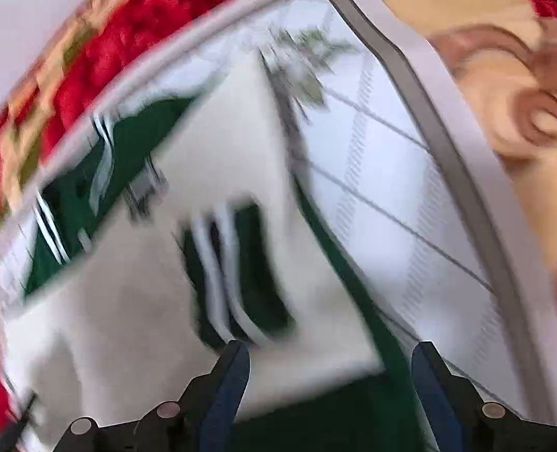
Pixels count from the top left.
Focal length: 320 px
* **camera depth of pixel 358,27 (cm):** 15.5
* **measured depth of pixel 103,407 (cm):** 18.4
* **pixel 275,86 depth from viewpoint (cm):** 17.2
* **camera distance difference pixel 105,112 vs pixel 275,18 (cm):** 6.1
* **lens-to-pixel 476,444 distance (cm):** 5.0
